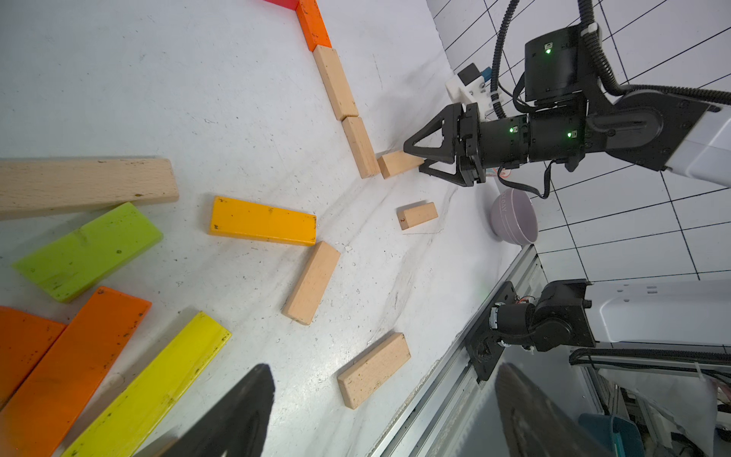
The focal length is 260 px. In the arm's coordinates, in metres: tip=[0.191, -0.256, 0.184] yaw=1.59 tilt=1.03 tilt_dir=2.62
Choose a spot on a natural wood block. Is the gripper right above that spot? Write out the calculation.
Natural wood block: at (359, 381)
Going straight down, the gripper lands at: (247, 351)
Gap right in the picture ≈ 0.103 m
Gap up in the picture ≈ -0.029 m
Picture right, in the arm's axes = (cos(yaw), sin(yaw)) = (cos(1.59), sin(1.59)) = (-0.019, 1.000)
Picture up, in the arm's axes = (-sin(yaw), cos(yaw)) = (-1.000, -0.019)
Move = gap right * picture right + gap up * picture up = 0.103 * (-0.019, 1.000) + (-0.029) * (-1.000, -0.019) = (0.027, 0.104) m
Goal = tip + move = (0.191, -0.256) + (0.027, 0.104) = (0.218, -0.152) m
Length of the move = sqrt(0.027^2 + 0.104^2) = 0.107 m
Lined up (within 0.02 m)? 0.107 >= 0.02, so no
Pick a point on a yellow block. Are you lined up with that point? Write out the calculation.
Yellow block: at (128, 421)
Going straight down, the gripper lands at: (247, 351)
Gap right in the picture ≈ -0.066 m
Gap up in the picture ≈ -0.033 m
Picture right, in the arm's axes = (cos(yaw), sin(yaw)) = (cos(1.59), sin(1.59)) = (-0.019, 1.000)
Picture up, in the arm's axes = (-sin(yaw), cos(yaw)) = (-1.000, -0.019)
Move = gap right * picture right + gap up * picture up = -0.066 * (-0.019, 1.000) + (-0.033) * (-1.000, -0.019) = (0.034, -0.065) m
Goal = tip + move = (0.191, -0.256) + (0.034, -0.065) = (0.225, -0.321) m
Length of the move = sqrt(0.034^2 + (-0.065)^2) = 0.073 m
Lined up (within 0.02 m)? 0.073 >= 0.02, so no
